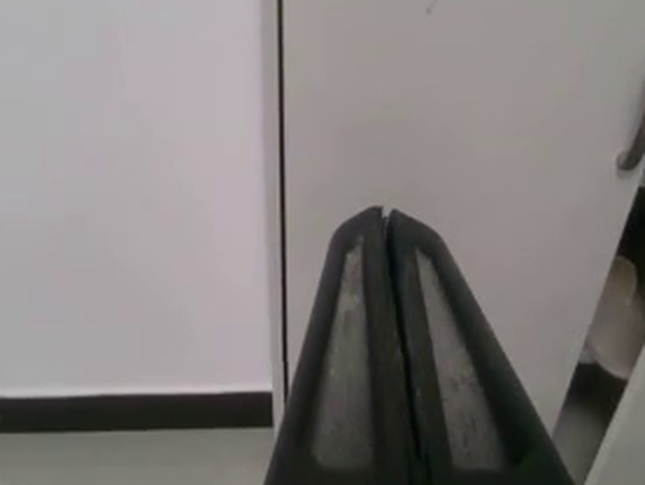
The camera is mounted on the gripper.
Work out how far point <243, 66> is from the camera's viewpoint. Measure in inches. 29.7
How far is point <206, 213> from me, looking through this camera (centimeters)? 85.7
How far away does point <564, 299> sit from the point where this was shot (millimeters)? 590
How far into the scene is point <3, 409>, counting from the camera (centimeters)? 103.0
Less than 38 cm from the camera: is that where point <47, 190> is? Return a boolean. False
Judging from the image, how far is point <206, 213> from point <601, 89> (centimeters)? 49.1
